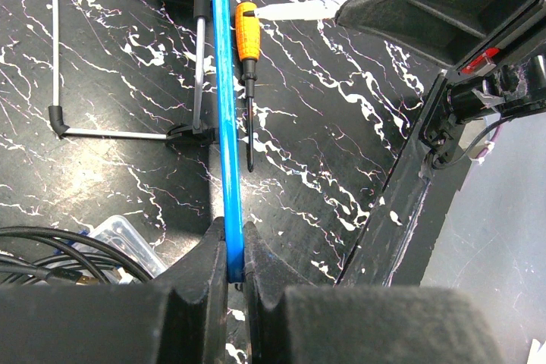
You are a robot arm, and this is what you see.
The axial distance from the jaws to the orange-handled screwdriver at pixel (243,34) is 0.27 m.
